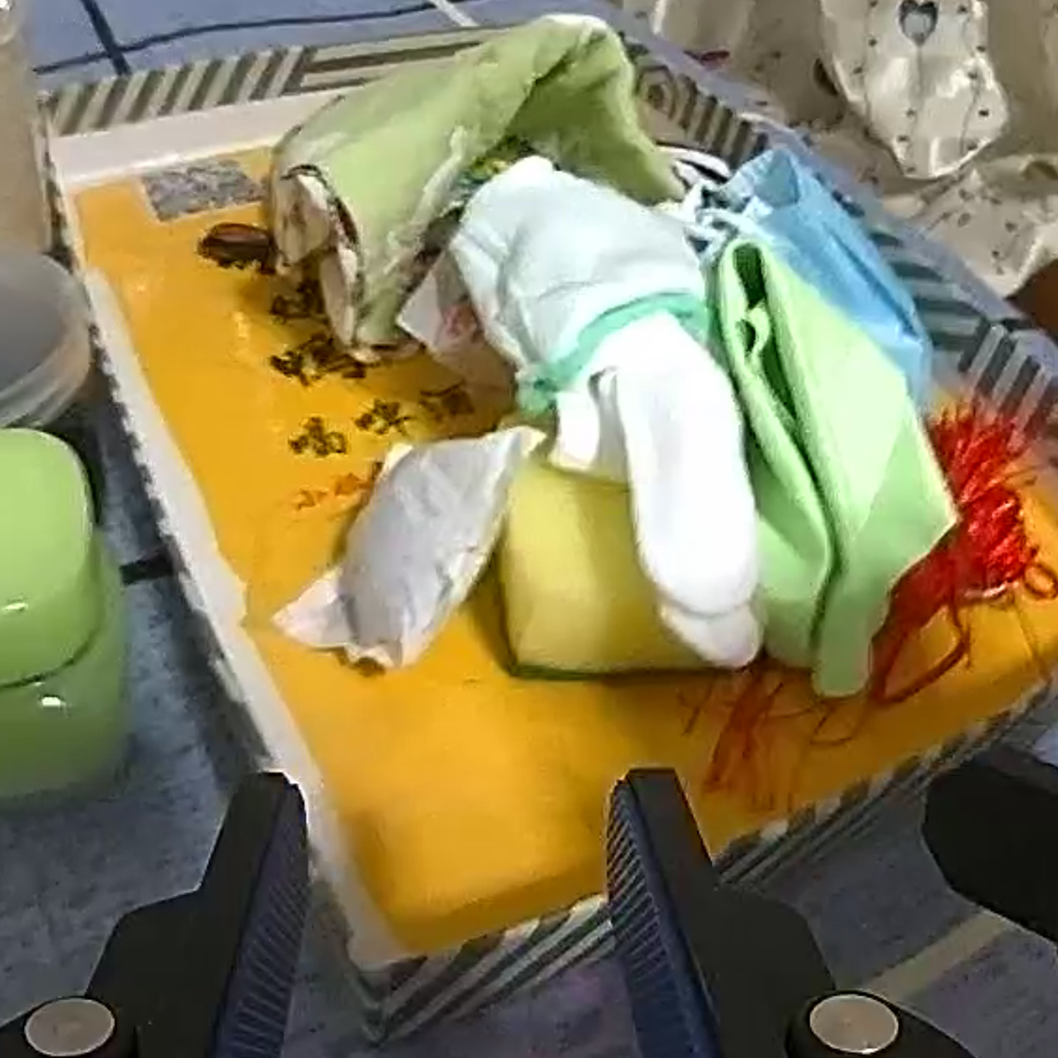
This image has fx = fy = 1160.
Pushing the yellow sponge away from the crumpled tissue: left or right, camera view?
Right
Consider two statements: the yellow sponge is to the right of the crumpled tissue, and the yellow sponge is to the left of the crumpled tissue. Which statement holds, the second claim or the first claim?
The first claim
